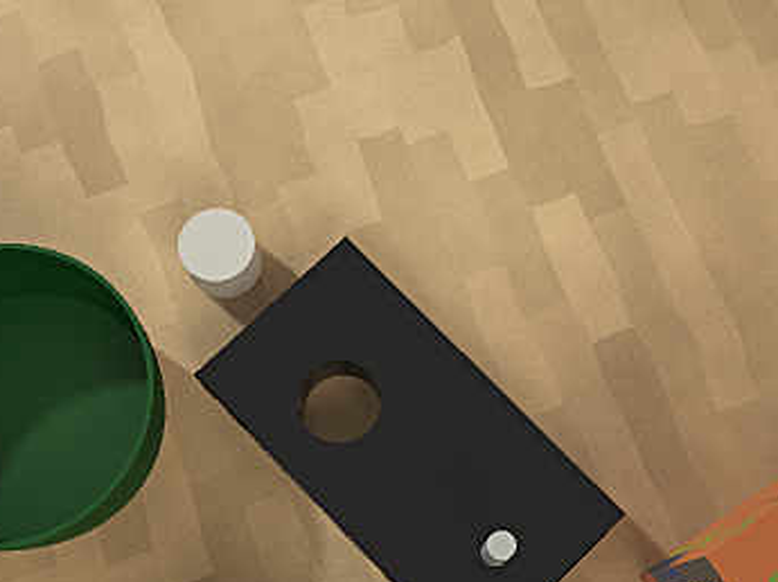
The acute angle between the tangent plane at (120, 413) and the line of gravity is 90 degrees.
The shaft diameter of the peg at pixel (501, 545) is 6 mm.
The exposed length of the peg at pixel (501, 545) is 20 mm.
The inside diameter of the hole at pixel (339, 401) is 19 mm.
